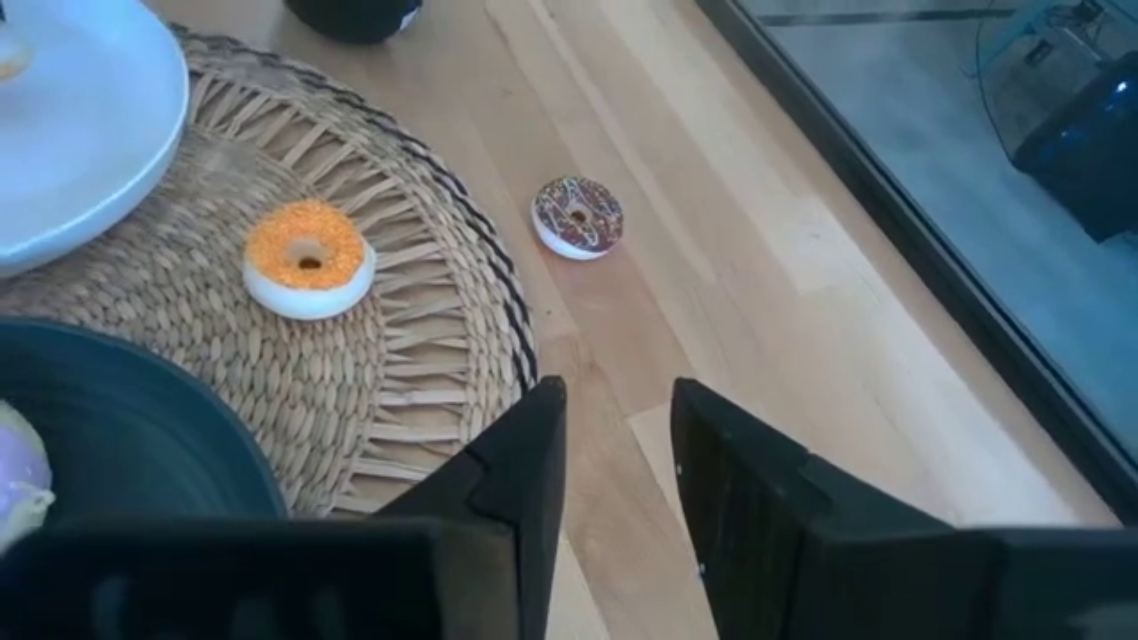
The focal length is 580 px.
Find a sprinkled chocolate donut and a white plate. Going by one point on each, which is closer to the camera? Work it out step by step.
Sprinkled chocolate donut: at (578, 214), depth ~ 30.1 cm
White plate: at (93, 107), depth ~ 25.4 cm
Depths: 25.4 < 30.1
Answer: white plate
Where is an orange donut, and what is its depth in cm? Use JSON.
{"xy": [306, 240], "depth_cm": 23.0}
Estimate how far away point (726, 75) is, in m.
0.44
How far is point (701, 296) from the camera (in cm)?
31.1
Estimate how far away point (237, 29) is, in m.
0.32
